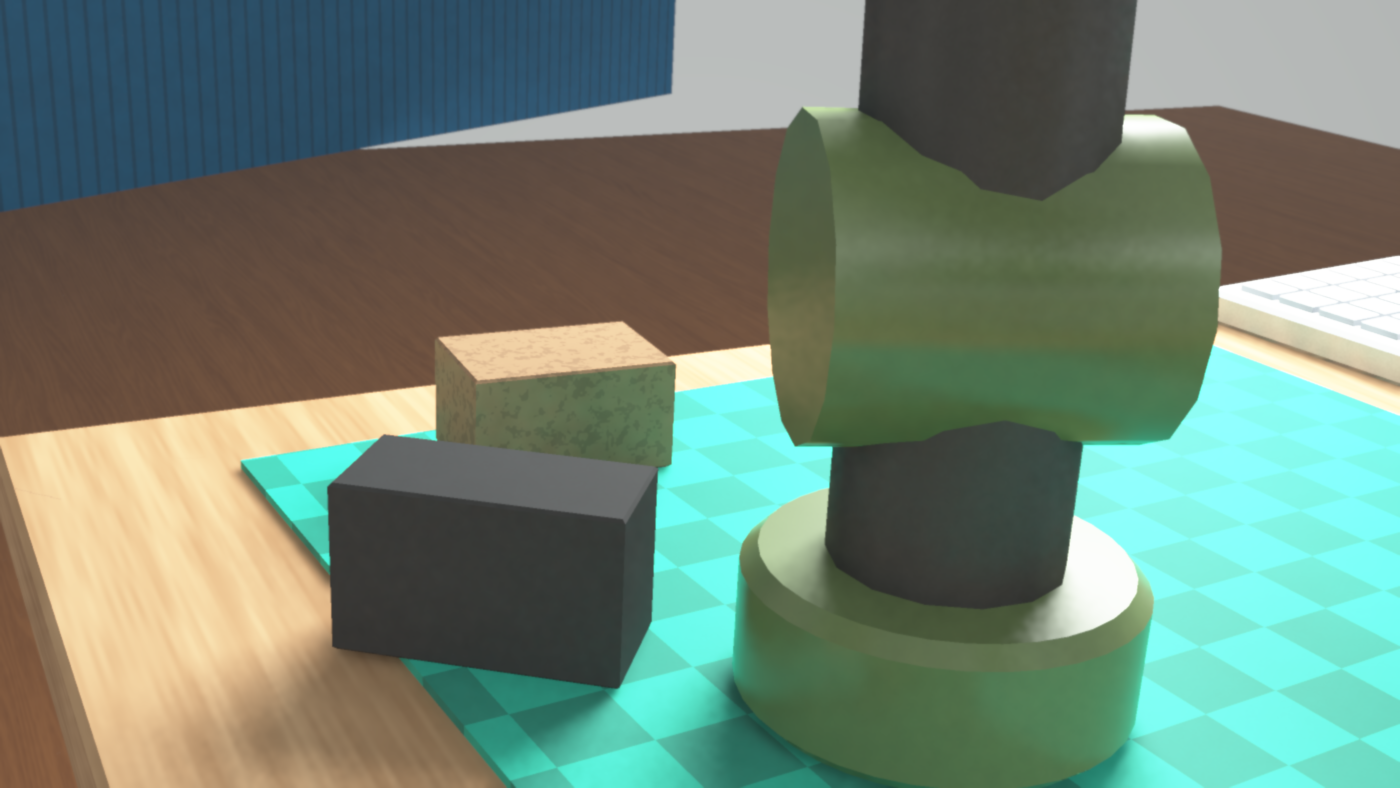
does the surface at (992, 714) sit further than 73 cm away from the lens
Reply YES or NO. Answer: NO.
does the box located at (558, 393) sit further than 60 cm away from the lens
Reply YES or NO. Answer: NO.
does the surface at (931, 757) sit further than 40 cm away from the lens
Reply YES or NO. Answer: NO.
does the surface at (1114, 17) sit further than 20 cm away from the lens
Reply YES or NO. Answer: YES.
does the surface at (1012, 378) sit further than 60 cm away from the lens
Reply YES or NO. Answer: NO.
